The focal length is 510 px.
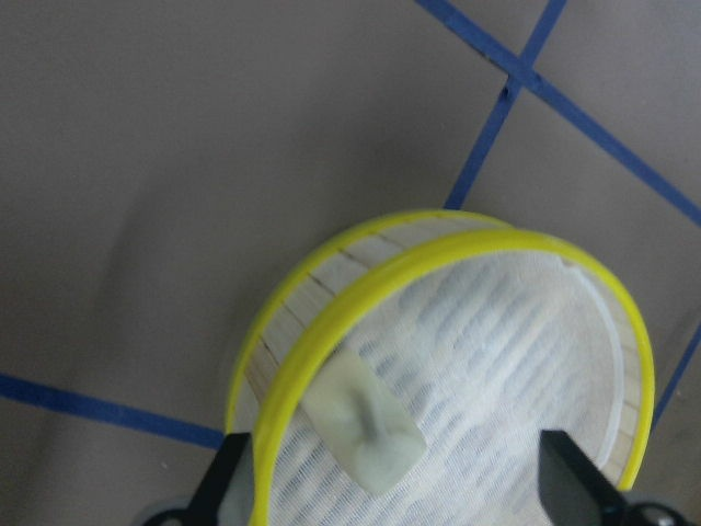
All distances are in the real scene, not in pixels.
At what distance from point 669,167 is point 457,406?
0.688ft

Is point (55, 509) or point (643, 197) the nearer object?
point (55, 509)

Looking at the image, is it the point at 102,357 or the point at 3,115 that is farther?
the point at 102,357

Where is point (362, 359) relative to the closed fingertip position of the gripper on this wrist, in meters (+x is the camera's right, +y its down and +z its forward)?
(-0.009, -0.012, 0.082)

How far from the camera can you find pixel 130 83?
0.21 meters

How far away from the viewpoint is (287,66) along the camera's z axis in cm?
22.6

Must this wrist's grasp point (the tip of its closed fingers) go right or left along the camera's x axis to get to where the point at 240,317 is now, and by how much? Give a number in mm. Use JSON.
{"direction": "left", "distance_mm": 67}

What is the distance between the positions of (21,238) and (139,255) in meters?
0.04

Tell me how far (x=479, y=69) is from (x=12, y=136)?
0.21 metres

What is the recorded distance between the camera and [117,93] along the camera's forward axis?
8.06 inches

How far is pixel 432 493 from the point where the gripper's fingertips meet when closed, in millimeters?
142

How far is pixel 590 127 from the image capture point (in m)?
0.30

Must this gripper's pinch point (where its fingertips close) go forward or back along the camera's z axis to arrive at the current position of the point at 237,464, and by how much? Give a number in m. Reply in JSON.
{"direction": "back", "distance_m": 0.031}

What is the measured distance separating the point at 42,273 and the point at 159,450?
0.10 meters

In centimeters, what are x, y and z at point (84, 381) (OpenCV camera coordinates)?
(-12.0, 5.3, 22.5)

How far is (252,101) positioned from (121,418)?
15.7 centimetres

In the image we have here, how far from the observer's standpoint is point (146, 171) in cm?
21.5

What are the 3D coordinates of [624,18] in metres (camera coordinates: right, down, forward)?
(0.153, -0.139, 0.287)

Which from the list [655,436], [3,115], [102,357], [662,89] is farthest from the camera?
[655,436]

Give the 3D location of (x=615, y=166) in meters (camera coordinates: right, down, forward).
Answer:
(0.159, -0.059, 0.309)

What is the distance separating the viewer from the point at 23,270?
0.21 m

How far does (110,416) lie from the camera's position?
9.14 inches

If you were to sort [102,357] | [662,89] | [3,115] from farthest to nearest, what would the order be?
[662,89], [102,357], [3,115]

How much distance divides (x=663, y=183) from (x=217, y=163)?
28.0 cm

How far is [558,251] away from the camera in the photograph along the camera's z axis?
229 mm

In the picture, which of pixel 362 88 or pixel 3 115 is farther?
pixel 362 88

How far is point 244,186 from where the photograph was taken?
0.759 feet
